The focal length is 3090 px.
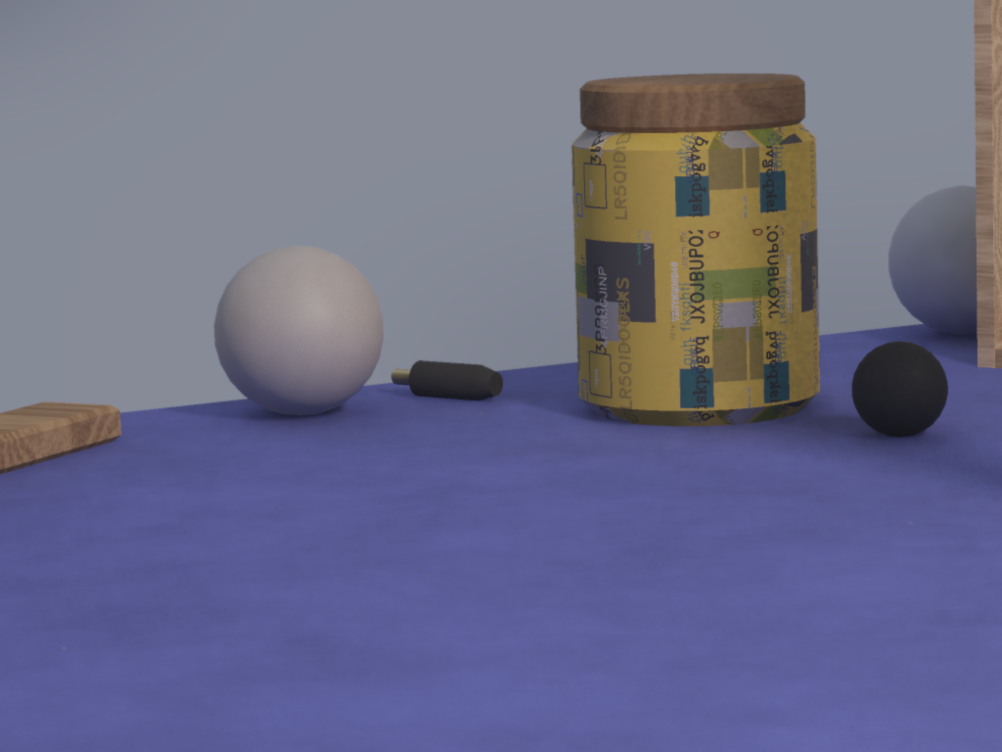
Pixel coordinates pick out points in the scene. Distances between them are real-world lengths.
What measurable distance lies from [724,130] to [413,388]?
0.519 feet

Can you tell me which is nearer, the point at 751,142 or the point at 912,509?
the point at 912,509

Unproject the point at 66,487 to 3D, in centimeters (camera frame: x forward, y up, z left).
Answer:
(91.7, -3.3, 12.9)

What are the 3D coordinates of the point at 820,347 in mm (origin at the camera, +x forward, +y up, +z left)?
(1161, 11, -120)

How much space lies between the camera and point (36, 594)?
2.521 feet

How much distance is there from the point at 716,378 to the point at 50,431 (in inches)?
8.28

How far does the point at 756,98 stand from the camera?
3.204 ft

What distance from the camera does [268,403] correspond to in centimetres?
102.4

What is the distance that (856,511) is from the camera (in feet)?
2.759

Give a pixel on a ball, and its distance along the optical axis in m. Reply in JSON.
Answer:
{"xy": [938, 260], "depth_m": 1.153}

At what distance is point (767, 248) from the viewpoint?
98.1 centimetres

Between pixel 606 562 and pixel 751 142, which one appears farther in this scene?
pixel 751 142

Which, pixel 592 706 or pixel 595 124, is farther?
pixel 595 124

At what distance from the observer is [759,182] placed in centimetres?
97.7

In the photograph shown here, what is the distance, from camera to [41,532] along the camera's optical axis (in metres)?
0.849

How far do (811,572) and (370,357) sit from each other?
0.952 ft

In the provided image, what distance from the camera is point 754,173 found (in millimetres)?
976

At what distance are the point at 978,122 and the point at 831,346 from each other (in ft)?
0.387
